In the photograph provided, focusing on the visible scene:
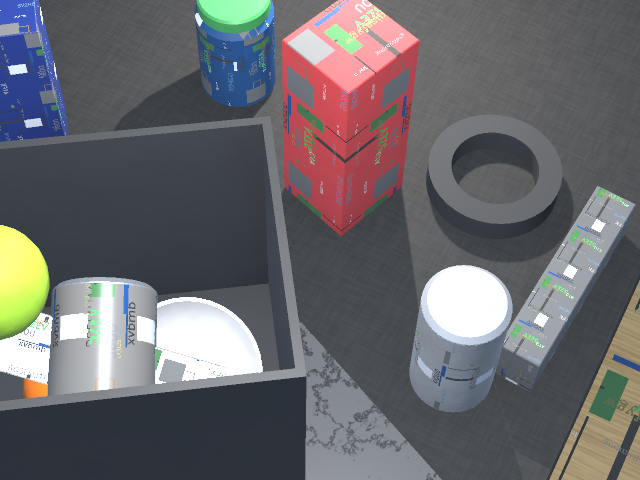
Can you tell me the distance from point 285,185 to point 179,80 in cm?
15.6

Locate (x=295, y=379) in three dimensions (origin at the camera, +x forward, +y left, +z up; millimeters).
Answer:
(768, 15, -85)

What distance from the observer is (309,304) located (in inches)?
41.19

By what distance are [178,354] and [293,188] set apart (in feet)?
0.83

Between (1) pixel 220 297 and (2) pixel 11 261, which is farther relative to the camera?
(1) pixel 220 297

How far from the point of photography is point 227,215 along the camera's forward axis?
95.8cm

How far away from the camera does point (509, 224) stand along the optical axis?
3.493 feet

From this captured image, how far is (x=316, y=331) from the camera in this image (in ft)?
3.39

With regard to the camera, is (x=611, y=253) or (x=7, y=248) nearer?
(x=7, y=248)

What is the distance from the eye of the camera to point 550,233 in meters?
1.09

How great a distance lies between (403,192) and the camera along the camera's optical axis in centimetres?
110.7

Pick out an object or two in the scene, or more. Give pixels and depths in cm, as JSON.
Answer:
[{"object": "can", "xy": [102, 335], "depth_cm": 85.5}]

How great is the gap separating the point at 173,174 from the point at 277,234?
0.12m

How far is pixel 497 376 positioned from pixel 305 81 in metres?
0.28

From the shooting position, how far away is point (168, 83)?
116.9 centimetres

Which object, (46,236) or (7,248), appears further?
(46,236)

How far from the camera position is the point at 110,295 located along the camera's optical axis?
863mm

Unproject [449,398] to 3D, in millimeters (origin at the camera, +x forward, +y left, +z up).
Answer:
(971, -99, -122)
